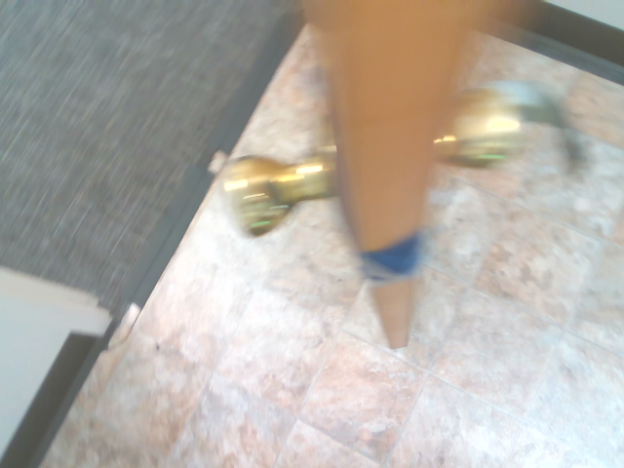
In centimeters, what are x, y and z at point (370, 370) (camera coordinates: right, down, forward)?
(11.1, 27.6, 114.5)

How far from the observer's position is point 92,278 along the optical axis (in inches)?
49.78

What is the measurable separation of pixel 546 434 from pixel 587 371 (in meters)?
0.137

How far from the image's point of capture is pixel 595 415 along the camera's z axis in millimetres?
1081

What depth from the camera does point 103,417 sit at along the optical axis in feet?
3.897

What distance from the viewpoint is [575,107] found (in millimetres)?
1227

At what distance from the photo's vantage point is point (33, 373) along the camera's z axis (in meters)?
1.097

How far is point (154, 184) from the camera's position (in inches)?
51.37

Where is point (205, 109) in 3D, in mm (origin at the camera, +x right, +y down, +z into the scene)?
(-244, -269, 1339)

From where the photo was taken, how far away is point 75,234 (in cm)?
129.2

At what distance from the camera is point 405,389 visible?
1129 mm

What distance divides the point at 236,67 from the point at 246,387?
71.0 cm

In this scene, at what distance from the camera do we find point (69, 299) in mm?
1119

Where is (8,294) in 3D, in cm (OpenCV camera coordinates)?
(-46.9, 10.3, 91.9)

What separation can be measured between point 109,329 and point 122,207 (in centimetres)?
26.3

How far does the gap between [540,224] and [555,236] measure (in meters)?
0.035

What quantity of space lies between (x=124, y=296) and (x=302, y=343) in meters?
0.392

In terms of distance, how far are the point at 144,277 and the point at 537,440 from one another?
0.830 m
